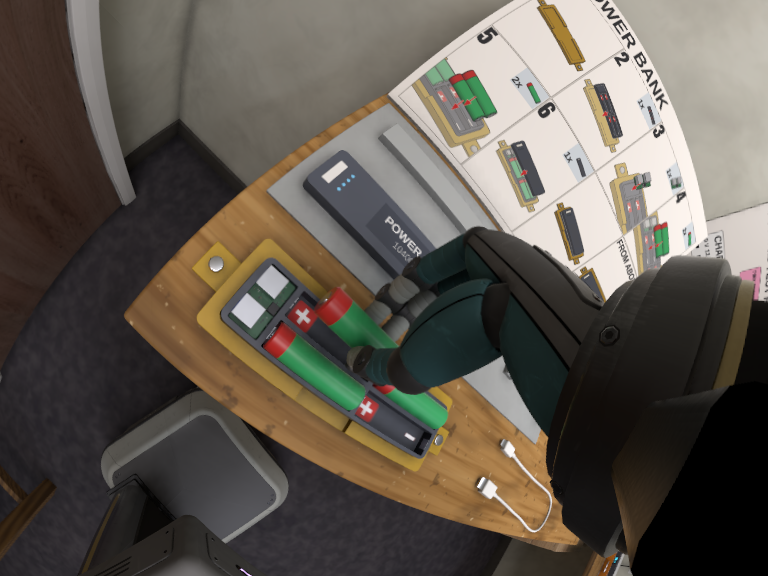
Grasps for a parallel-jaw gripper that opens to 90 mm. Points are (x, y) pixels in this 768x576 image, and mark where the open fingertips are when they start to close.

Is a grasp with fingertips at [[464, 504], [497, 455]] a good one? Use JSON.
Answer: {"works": false, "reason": "off_balance"}

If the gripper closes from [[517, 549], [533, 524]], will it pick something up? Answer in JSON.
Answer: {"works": false, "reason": "slips"}

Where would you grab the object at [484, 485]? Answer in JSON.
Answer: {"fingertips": [[477, 508], [499, 475]]}

